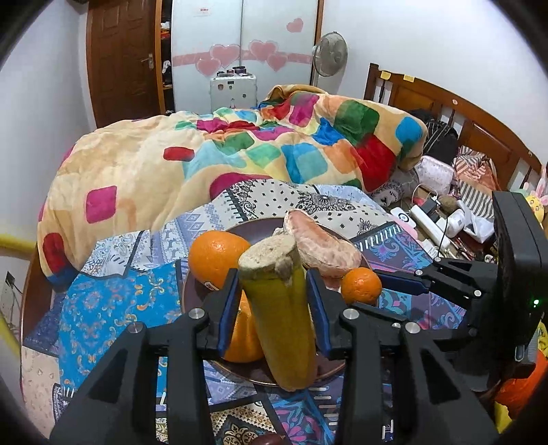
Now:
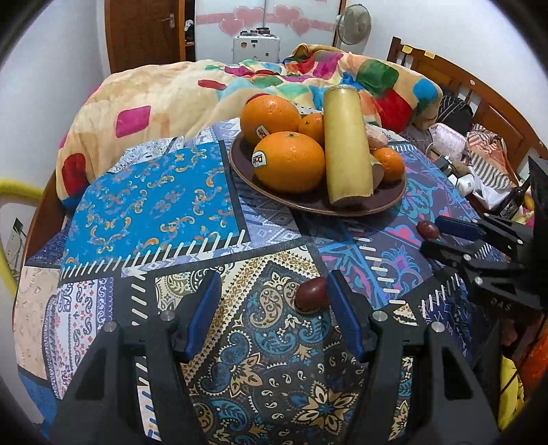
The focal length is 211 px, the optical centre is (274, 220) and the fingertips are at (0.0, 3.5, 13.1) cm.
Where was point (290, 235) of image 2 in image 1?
[246, 392]
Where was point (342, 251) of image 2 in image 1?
[296, 404]
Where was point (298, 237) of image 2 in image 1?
[254, 394]
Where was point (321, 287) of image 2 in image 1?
[274, 441]
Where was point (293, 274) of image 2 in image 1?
[249, 425]
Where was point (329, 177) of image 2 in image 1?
[269, 365]
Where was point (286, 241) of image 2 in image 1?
[242, 397]
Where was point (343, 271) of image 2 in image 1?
[295, 421]
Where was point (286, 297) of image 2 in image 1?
[244, 442]
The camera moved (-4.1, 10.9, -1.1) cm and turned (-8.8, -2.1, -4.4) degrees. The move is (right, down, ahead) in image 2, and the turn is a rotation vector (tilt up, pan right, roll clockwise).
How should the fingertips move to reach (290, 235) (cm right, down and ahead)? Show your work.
Match in image 1: (246, 392)
Lens distortion: too large to triangulate
Depth by eye: about 16.5 cm
Right of the camera = (x - centre x) * depth / focal length = (290 - 274) * 16.5 / 211 = 1.3 cm
Down from the camera = (y - centre y) * depth / focal length = (235 - 220) * 16.5 / 211 = 1.2 cm
From the fingertips = (right, down, depth) - fingertips = (1.3, 1.2, 16.5) - (0.0, 3.5, 13.1) = (1.3, -2.3, 3.4) cm
Between the fingers? no
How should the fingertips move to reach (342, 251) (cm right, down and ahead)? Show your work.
Match in image 1: (296, 404)
Lens distortion: too large to triangulate
Depth by eye: about 15.7 cm
Right of the camera: about 5.3 cm
Down from the camera: about 2.4 cm
From the fingertips = (right, down, depth) - fingertips = (5.3, 2.4, 15.7) - (0.0, 3.5, 13.1) = (5.3, -1.1, 2.6) cm
Between the fingers? no
